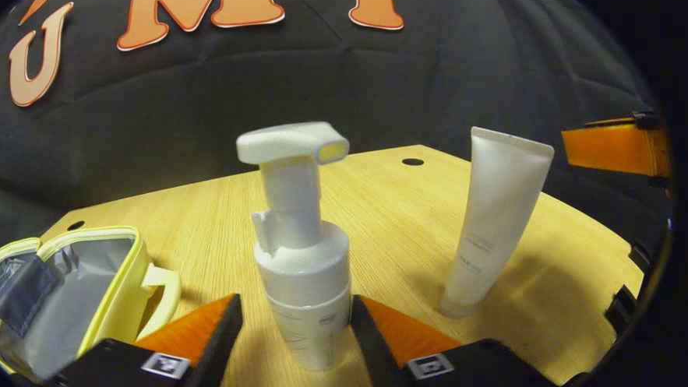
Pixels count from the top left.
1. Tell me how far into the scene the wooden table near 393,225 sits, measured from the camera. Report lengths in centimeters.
Looks like 36.1 centimeters.
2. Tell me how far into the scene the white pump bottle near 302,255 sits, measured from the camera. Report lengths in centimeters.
Looks like 9.5 centimeters.
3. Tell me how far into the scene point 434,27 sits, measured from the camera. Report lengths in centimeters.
Looks like 58.0 centimeters.
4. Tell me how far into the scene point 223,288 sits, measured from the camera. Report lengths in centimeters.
Looks like 23.8 centimeters.
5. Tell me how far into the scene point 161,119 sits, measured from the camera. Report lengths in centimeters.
Looks like 43.4 centimeters.
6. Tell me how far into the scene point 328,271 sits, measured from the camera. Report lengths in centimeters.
Looks like 9.6 centimeters.
